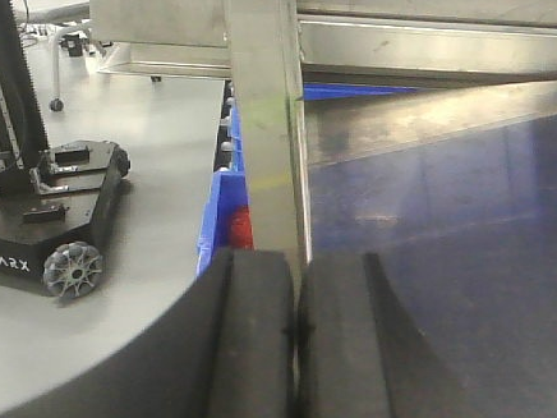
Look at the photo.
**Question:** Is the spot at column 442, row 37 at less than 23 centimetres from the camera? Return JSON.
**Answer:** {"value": false}

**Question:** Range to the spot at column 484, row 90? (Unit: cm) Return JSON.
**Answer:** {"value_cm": 60.2}

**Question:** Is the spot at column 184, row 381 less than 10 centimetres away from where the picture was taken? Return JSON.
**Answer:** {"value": true}

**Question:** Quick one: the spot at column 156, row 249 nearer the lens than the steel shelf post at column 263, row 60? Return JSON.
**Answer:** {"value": false}

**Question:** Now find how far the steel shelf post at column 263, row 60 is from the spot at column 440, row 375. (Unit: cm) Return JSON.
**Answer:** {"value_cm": 50.9}

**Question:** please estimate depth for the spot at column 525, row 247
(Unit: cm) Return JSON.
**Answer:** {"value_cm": 36.3}

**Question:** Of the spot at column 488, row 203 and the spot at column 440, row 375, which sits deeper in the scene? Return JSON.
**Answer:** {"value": "spot at column 488, row 203"}

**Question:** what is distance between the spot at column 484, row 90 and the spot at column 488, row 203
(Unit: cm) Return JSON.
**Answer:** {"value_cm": 23.5}

